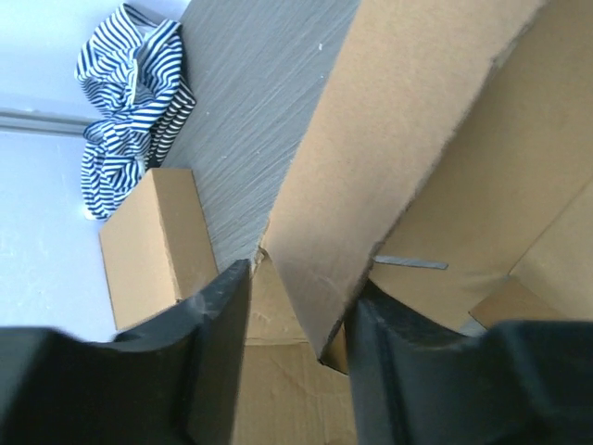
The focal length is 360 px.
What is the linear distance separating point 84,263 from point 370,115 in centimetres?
66.4

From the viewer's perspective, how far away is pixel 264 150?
407 mm

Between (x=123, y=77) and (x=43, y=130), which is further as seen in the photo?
(x=43, y=130)

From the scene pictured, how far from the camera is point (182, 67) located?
521 mm

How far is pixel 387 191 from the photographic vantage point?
95mm

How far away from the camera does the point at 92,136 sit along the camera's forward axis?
0.563 metres

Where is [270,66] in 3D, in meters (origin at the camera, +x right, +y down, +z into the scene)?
(-0.029, -0.171, 0.391)

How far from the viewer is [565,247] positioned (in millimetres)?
216

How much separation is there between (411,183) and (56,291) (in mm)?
660

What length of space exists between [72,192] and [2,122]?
0.495 feet

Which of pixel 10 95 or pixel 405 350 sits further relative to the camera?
pixel 10 95

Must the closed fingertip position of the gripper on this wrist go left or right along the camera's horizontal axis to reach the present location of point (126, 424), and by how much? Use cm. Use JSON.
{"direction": "left", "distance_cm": 2.2}

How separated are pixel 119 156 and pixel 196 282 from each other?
25.6cm

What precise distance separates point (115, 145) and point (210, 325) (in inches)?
20.07

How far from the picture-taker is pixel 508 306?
23.0 centimetres

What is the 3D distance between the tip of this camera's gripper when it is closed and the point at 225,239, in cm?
33.7

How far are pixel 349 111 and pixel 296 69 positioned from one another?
11.33 inches

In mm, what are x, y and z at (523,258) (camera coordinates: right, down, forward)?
(146, 22, 232)

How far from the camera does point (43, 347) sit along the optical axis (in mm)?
34

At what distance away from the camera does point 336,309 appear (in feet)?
0.364

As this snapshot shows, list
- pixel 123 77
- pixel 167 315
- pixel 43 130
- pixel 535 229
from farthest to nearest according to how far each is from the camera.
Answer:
1. pixel 43 130
2. pixel 123 77
3. pixel 535 229
4. pixel 167 315

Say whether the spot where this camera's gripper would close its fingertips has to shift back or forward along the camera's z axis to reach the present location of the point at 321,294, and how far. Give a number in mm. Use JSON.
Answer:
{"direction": "back", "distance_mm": 34}

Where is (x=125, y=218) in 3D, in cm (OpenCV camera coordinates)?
(-26.1, -0.9, 55.1)

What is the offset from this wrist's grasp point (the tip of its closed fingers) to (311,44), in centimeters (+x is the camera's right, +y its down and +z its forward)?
(1.6, -18.9, 19.8)

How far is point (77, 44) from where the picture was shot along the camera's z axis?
535 millimetres

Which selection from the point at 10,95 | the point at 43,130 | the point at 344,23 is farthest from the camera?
the point at 43,130
